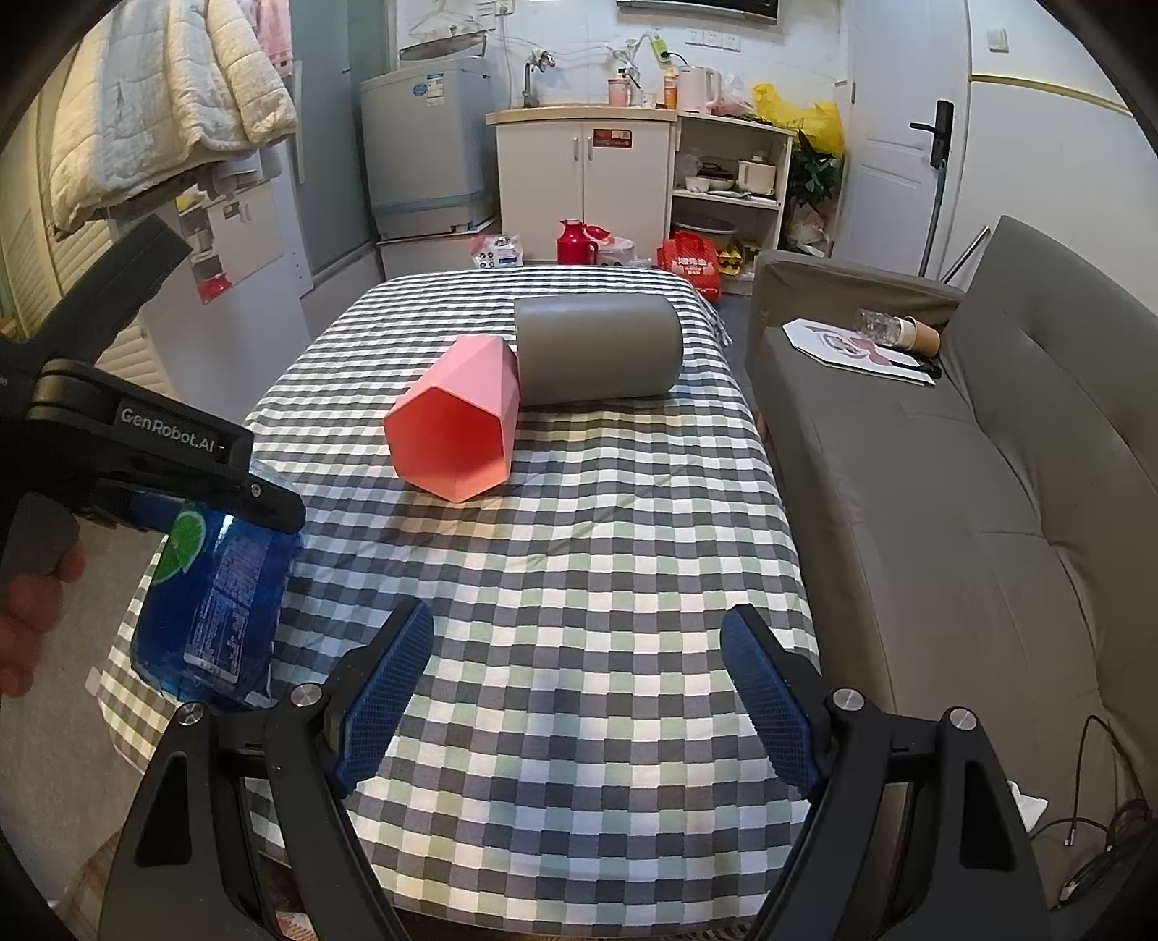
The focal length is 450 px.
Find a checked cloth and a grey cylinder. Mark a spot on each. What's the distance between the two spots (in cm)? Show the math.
Checked cloth: at (577, 772), depth ≈ 14.0 cm
Grey cylinder: at (585, 347), depth ≈ 25.4 cm
Gap across the image ≈ 18.7 cm
Depth gap = 25.4 − 14.0 = 11.4 cm
Distance = √(gap across the image² + depth gap²) = √(18.7² + 11.4²) = 21.9 cm
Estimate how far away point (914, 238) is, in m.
0.996
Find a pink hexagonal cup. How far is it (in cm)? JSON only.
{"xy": [452, 426], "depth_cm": 20.9}
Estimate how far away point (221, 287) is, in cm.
89.2
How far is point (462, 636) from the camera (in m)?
0.181
